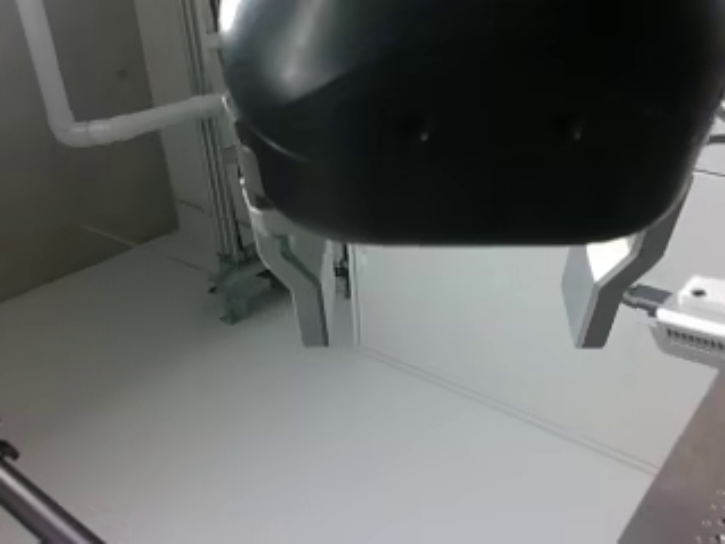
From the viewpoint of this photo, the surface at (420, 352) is 1.8 metres away.
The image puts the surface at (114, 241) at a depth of 2.6 metres.
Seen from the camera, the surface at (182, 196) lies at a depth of 2.7 metres.
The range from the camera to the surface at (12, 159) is 2.3 metres.
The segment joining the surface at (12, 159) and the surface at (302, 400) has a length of 1.3 metres.
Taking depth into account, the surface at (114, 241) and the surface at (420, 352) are 1.4 metres apart.
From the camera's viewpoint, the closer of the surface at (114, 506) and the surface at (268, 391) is the surface at (114, 506).
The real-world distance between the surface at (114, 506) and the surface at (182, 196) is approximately 1.4 metres.
